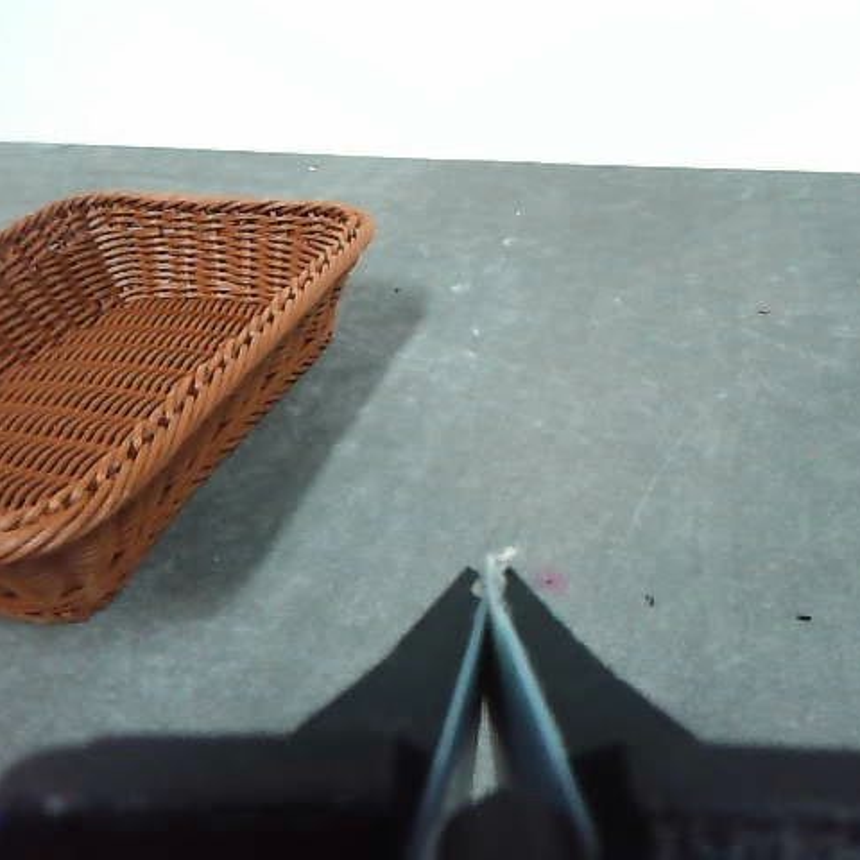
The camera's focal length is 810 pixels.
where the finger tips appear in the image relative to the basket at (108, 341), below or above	Below
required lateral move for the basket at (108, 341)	Left
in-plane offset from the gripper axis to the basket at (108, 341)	Left 20.7 centimetres / down 4.2 centimetres
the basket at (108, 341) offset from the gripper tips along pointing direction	30.6 centimetres
